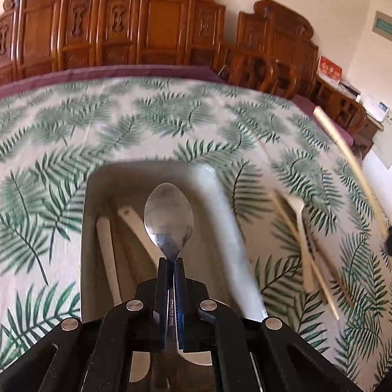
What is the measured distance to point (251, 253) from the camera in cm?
21.9

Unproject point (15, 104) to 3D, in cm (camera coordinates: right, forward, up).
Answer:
(-43.7, 34.0, 24.8)

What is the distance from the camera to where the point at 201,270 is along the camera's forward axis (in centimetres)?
19.1

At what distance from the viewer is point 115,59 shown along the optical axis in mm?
907

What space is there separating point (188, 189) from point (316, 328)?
0.219 meters

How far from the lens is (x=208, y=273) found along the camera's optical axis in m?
0.191

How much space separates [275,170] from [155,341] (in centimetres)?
32.7

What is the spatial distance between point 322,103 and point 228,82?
32.12 inches

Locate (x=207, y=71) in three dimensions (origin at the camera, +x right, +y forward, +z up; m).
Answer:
(0.082, 1.016, 0.689)

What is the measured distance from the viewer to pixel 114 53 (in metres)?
0.884

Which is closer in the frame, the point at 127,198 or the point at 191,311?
the point at 191,311

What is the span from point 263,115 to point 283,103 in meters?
0.228

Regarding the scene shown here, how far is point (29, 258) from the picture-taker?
6.02 inches

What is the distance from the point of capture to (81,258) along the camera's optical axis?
0.122 metres

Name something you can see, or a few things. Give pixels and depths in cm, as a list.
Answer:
- fern-print tablecloth (1, 219): 16.6 cm
- grey bin (225, 219): 18.6 cm
- metal spoon (168, 215): 12.2 cm

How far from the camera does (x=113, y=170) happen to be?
0.189 m

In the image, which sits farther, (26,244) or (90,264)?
(26,244)

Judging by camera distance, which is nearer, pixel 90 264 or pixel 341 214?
pixel 90 264
